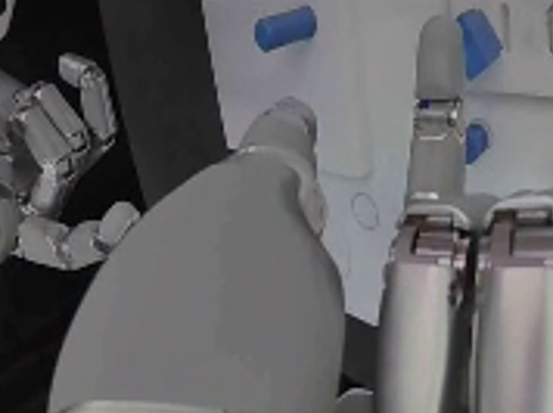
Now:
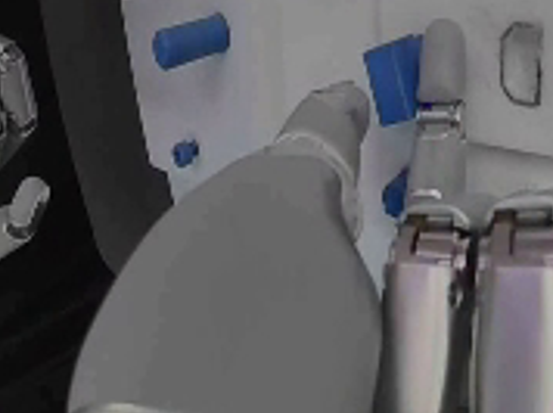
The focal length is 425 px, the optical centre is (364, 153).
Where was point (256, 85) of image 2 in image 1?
[340, 64]
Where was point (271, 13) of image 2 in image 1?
[353, 4]
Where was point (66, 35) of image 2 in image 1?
[131, 41]
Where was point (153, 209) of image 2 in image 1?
hidden
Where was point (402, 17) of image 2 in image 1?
out of view
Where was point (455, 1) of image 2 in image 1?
out of view
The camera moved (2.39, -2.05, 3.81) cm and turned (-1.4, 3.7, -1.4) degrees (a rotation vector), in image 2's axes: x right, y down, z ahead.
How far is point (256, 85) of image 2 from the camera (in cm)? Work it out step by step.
Match in image 1: (340, 64)
Lens distortion: too large to triangulate
Depth ≈ 20.0 cm
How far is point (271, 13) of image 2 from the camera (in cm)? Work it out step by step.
Match in image 1: (353, 4)
Lens distortion: too large to triangulate
Depth ≈ 19.1 cm
